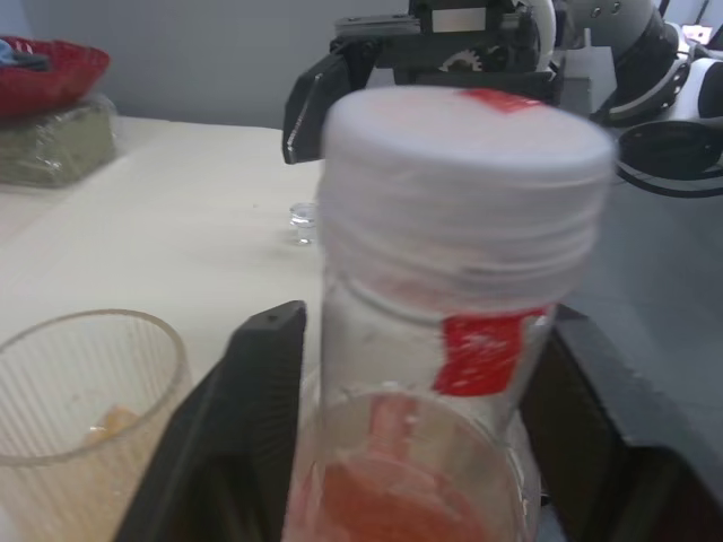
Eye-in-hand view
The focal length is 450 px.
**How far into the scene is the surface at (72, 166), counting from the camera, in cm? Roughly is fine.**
It's about 43 cm away.

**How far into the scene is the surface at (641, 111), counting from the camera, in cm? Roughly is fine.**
It's about 29 cm away.

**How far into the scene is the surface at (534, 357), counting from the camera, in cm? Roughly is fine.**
It's about 7 cm away.

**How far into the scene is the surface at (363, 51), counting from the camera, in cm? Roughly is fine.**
It's about 16 cm away.

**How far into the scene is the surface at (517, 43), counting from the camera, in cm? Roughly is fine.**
It's about 16 cm away.

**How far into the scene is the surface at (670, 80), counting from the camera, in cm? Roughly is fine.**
It's about 27 cm away.

